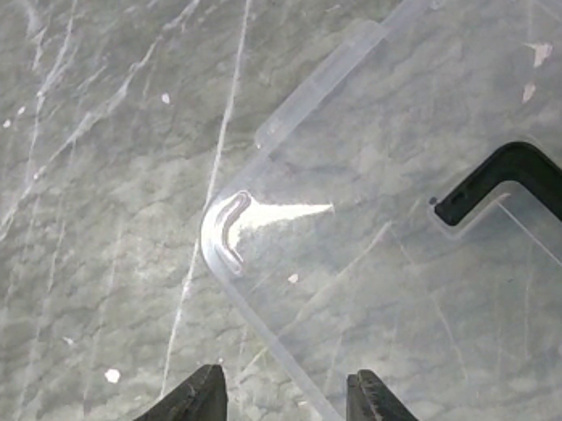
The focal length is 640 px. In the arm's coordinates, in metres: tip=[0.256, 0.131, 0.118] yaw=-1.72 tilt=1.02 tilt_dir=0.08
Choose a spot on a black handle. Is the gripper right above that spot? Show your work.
Black handle: pixel (520, 163)
Spot straight below the gripper: (395, 373)
Offset right in the picture ≈ 0.050 m
Offset up in the picture ≈ 0.074 m
Picture right, in the arm's axes = (cos(yaw), sin(yaw)) = (cos(-1.72), sin(-1.72)) = (-0.149, -0.989)
Picture up, in the arm's axes = (-sin(yaw), cos(yaw)) = (0.989, -0.149)
Move = offset right * picture right + offset up * picture up = 0.050 * (-0.149, -0.989) + 0.074 * (0.989, -0.149) = (0.066, -0.060) m
Goal = tip + move = (0.256, 0.131) + (0.066, -0.060) = (0.322, 0.071) m
Length of the move = sqrt(0.066^2 + (-0.060)^2) = 0.089 m
Lined up (within 0.02 m)? 0.089 >= 0.02, so no
